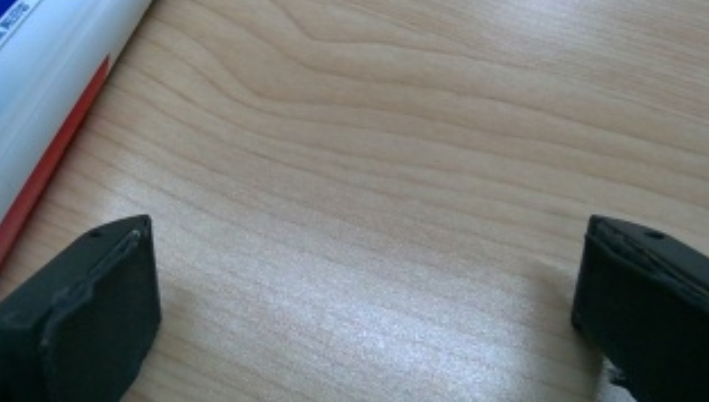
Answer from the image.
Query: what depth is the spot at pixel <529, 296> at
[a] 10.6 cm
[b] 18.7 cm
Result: a
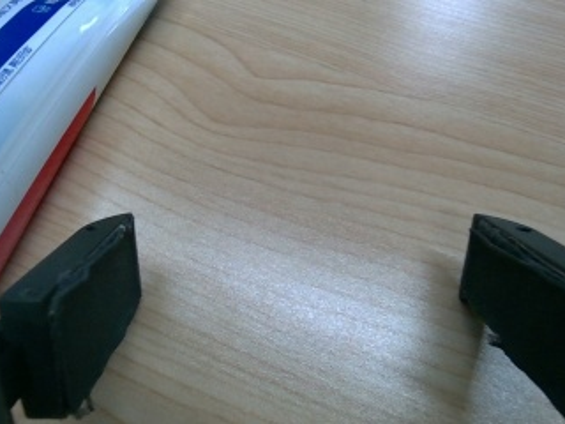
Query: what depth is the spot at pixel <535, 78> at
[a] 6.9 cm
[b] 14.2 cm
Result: b
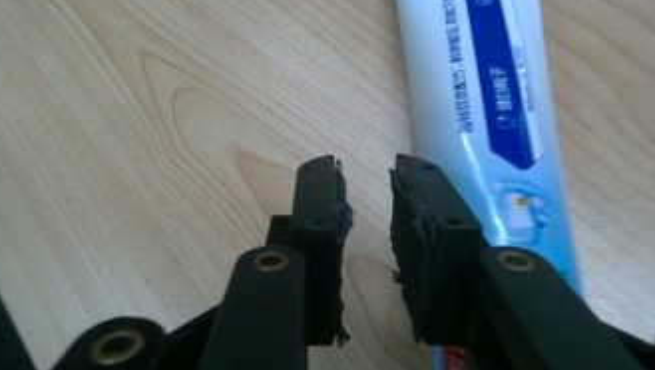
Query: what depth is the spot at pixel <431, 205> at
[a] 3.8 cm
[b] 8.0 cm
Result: b
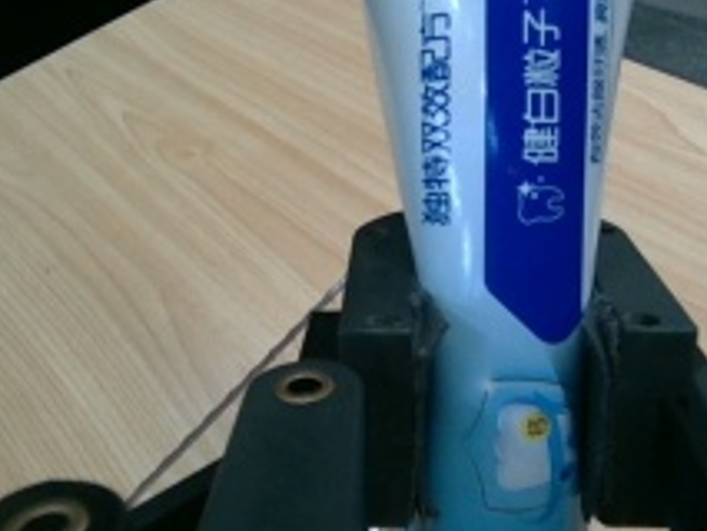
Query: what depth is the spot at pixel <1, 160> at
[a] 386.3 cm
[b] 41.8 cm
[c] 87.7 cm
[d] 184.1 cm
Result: b
